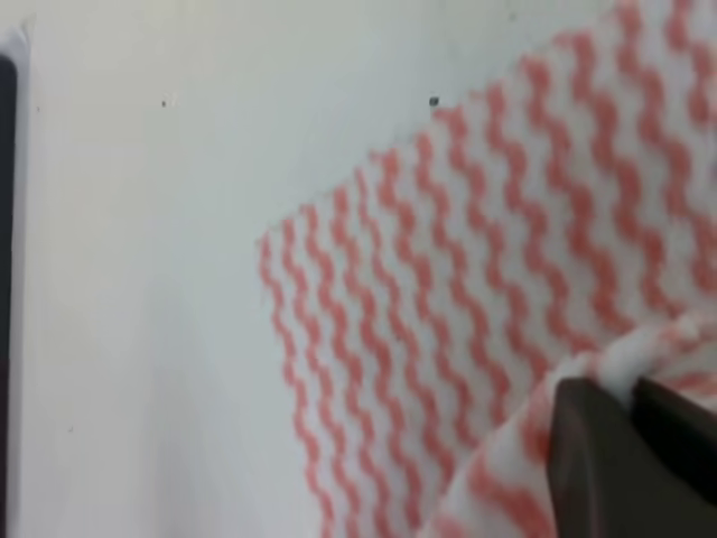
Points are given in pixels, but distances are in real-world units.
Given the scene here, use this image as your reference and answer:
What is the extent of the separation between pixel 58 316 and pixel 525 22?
0.315 meters

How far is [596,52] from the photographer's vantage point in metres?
0.207

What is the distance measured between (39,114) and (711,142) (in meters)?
0.413

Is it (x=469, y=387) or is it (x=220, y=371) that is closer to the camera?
(x=469, y=387)

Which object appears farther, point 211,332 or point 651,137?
point 211,332

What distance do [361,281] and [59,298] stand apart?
0.236m

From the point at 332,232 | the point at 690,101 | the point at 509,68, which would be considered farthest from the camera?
the point at 332,232

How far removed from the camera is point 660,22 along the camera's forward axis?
19.6 centimetres

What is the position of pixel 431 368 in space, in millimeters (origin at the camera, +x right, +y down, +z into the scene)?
(29, 27, 233)

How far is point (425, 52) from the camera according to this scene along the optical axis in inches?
9.82

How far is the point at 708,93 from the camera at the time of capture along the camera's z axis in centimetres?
18.6

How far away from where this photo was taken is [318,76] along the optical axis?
285 mm

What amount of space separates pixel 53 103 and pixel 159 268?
0.175 m

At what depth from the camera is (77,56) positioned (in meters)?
0.428

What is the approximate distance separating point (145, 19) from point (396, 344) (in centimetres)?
25.2

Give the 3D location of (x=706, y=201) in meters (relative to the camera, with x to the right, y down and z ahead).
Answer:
(0.096, -0.023, 0.183)

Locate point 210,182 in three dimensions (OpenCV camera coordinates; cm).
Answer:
(-6.5, -5.1, 32.7)

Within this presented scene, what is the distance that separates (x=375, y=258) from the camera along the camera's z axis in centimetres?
25.4

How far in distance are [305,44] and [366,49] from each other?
3.6 cm

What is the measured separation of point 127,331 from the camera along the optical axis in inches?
14.23

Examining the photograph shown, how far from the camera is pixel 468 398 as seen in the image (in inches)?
8.77

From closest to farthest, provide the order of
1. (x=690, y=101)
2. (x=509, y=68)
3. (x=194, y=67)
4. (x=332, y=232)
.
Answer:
(x=690, y=101) < (x=509, y=68) < (x=332, y=232) < (x=194, y=67)

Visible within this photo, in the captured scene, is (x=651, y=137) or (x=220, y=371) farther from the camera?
(x=220, y=371)
